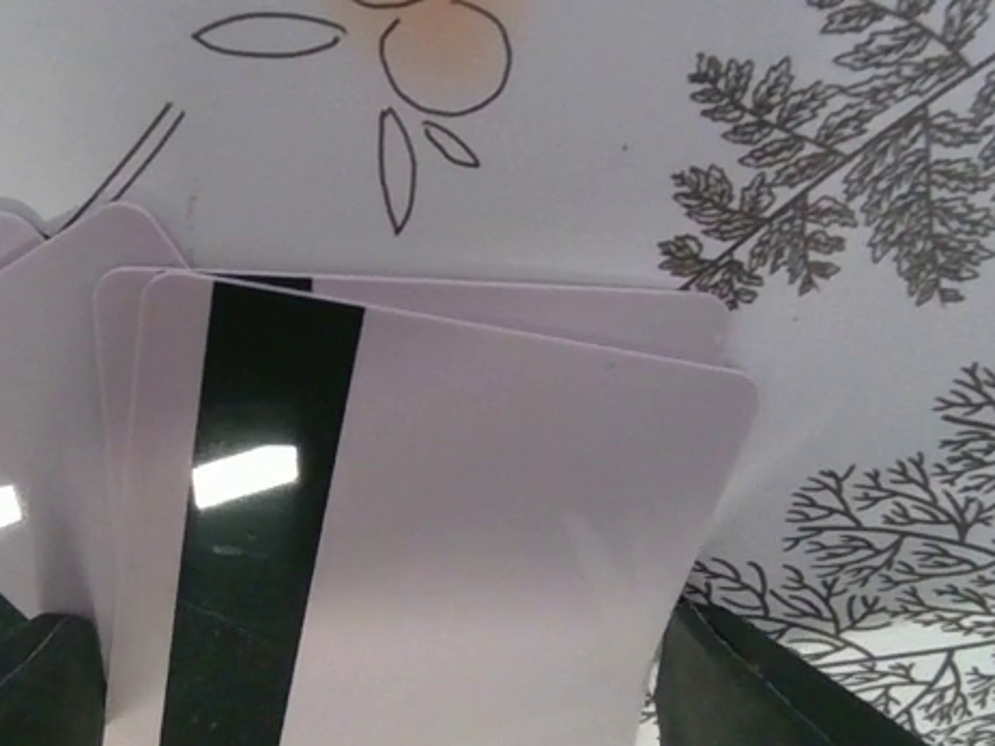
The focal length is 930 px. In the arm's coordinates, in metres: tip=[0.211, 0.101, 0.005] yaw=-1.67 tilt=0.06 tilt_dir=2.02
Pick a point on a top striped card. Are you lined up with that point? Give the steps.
Top striped card: pixel (424, 540)
Spot straight below the gripper: (390, 651)
Gap right in the picture ≈ 0.004 m
Gap up in the picture ≈ 0.014 m
Picture right, in the arm's axes = (cos(yaw), sin(yaw)) = (cos(-1.67), sin(-1.67)) = (-0.099, -0.995)
Picture up, in the arm's axes = (-sin(yaw), cos(yaw)) = (0.995, -0.099)
Move = gap right × picture right + gap up × picture up = 0.004 × (-0.099, -0.995) + 0.014 × (0.995, -0.099) = (0.014, -0.005) m
Goal = tip + move = (0.211, 0.101) + (0.014, -0.005) = (0.225, 0.096) m
Length of the move = √(0.014² + (-0.005)²) = 0.015 m
Lined up (within 0.02 m)? 0.015 < 0.02, so yes
